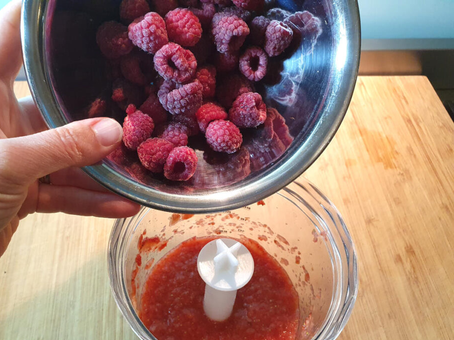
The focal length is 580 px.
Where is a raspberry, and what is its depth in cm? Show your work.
Pixel: (180, 97)
Opposite edges: (157, 96), (201, 97)
Apparent span = √((201 − 157)² + (97 − 96)²) = 44 px
True span ≈ 2.2 cm
Distance from the camera = focal length × true span / apparent span = 580 × 2.2 / 44 = 29.0 cm
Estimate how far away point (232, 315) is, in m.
0.341
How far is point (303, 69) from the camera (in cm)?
28.1
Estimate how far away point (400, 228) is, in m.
0.385
